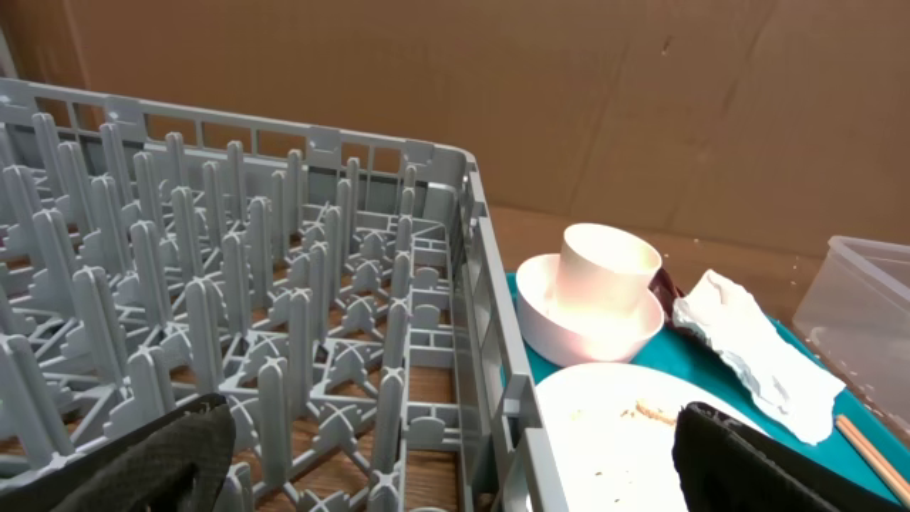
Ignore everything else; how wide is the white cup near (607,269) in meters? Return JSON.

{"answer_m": 0.066}

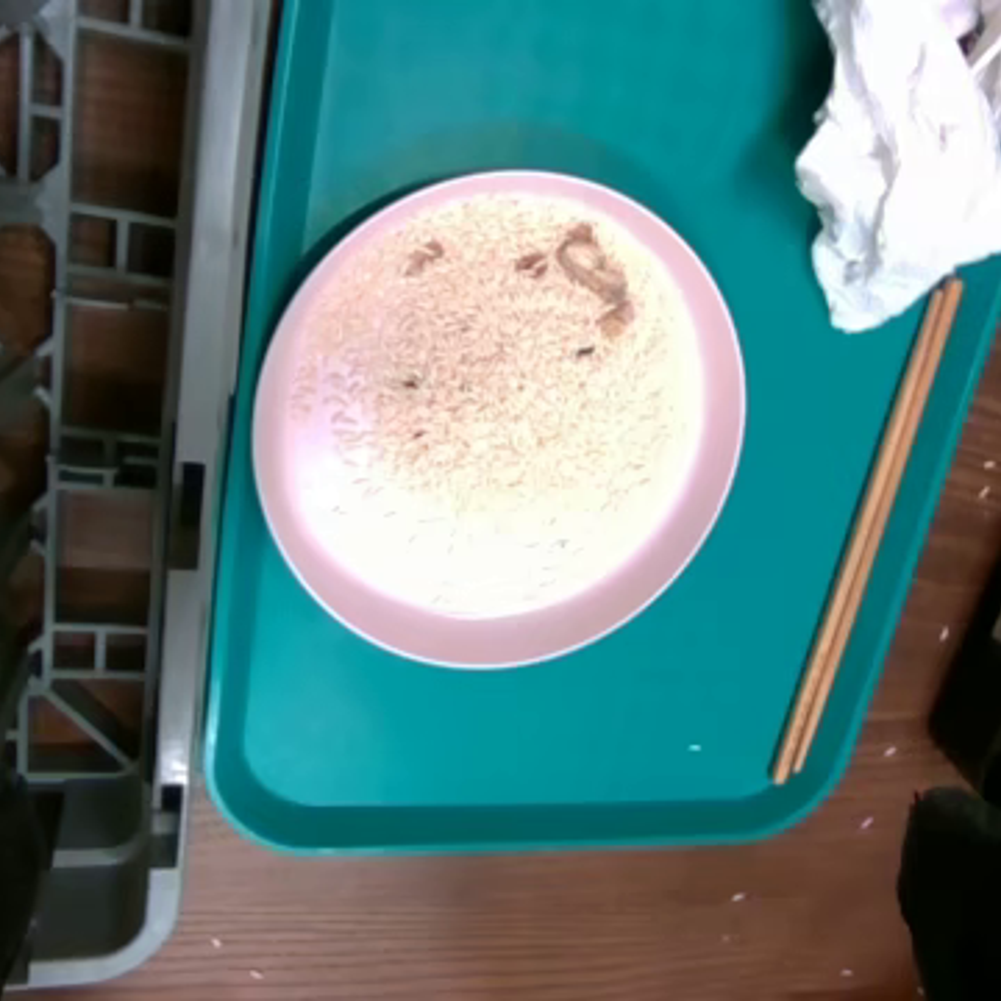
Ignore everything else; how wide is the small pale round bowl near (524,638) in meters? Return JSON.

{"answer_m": 0.187}

